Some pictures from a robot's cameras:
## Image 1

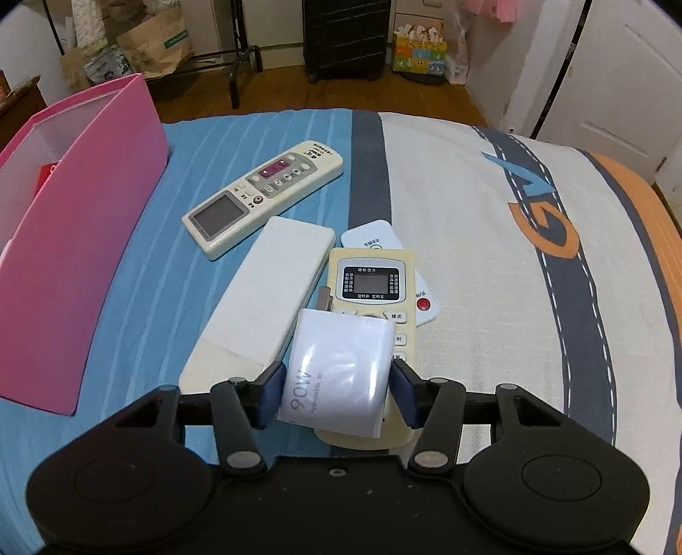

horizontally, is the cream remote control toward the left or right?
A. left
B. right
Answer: A.
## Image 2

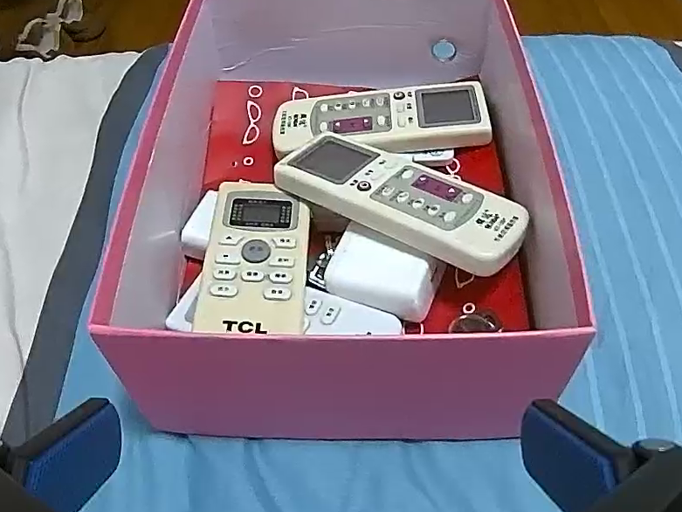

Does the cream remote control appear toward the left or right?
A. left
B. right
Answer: B.
